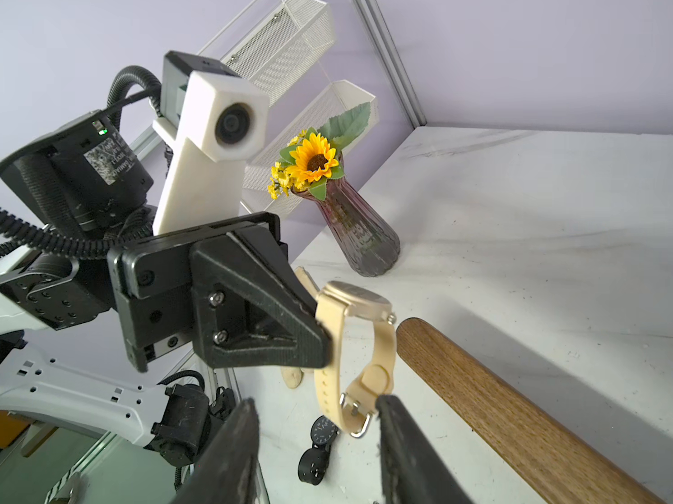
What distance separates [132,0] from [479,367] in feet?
2.33

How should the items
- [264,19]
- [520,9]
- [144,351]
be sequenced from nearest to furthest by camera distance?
[144,351]
[520,9]
[264,19]

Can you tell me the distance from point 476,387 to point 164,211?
0.964ft

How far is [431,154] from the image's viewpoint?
2.288ft

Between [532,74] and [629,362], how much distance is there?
438 millimetres

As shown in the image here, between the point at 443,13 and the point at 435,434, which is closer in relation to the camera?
the point at 435,434

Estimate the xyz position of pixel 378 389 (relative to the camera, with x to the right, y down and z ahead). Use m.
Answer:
(0.016, 0.051, 0.126)

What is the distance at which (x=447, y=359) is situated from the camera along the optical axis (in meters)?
0.32

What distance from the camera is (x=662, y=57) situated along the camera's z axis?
397 mm

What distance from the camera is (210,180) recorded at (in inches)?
6.14

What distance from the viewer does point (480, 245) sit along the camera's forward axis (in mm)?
486

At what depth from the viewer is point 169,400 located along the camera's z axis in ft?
1.44

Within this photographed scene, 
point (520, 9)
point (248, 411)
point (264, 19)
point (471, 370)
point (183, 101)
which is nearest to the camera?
point (248, 411)

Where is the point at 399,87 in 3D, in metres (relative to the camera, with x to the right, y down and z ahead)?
(0.156, -0.390, 0.766)

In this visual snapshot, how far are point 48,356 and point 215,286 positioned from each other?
391 mm

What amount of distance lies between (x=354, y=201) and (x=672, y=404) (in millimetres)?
386

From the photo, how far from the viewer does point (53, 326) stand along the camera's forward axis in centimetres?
23.2

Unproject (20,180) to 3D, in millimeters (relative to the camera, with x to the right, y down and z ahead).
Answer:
(-188, -40, 165)

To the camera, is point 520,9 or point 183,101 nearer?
point 183,101

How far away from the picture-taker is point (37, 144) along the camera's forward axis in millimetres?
149

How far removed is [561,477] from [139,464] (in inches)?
28.95

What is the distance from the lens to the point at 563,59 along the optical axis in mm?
478

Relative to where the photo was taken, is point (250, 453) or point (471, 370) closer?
point (250, 453)
